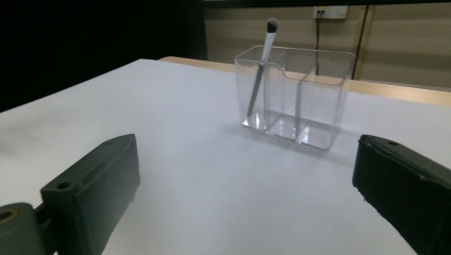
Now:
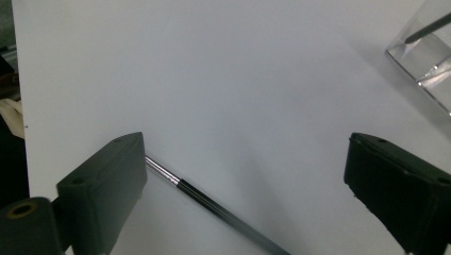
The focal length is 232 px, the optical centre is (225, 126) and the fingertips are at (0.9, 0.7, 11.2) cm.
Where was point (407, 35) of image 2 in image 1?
[245, 111]
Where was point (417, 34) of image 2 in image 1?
[249, 109]
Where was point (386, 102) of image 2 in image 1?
[255, 149]
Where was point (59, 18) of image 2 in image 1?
out of view
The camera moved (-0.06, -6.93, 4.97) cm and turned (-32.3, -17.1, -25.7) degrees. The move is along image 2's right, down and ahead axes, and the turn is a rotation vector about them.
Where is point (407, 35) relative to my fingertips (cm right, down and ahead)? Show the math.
Match in image 1: (245, 111)
Lens distortion: small
Without the rotation = (245, 111) rotated by (32.3, 17.1, 25.7) degrees = (374, -12)
Parallax in y = -12 - 35 = -47 px
Pixels from centre = -12 - 126 = -138 px
Depth = (focal length · move down - pixels from centre · move ahead) / parallax = (232 · (-6.93) - (-138) · 4.97) / (-47) = (-1607.76 - (-685.86)) / (-47) = -921.9 / (-47) = 19.6 cm
Right of the camera ≈ 15.6 cm
Down from the camera ≈ -7.9 cm
Offset = (right, down, depth) - fingertips = (15.6, -7.9, 19.6) - (0.9, 0.7, 11.2) = (14.7, -8.6, 8.4) cm
Between the fingers? no
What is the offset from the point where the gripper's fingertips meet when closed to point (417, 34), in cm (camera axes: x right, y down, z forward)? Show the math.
Match in image 1: (249, 109)
Lens distortion: small
Without the rotation = (249, 109) rotated by (32.3, 17.1, 25.7) degrees = (380, -13)
Parallax in y = -13 - 34 = -47 px
Pixels from centre = -13 - 126 = -139 px
Depth = (focal length · move down - pixels from centre · move ahead) / parallax = (232 · (-6.93) - (-139) · 4.97) / (-47) = (-1607.76 - (-690.83)) / (-47) = -916.93 / (-47) = 19.5 cm
Right of the camera ≈ 16.3 cm
Down from the camera ≈ -7.9 cm
Offset = (right, down, depth) - fingertips = (16.3, -7.9, 19.5) - (0.9, 0.7, 11.2) = (15.4, -8.6, 8.3) cm
Between the fingers? no
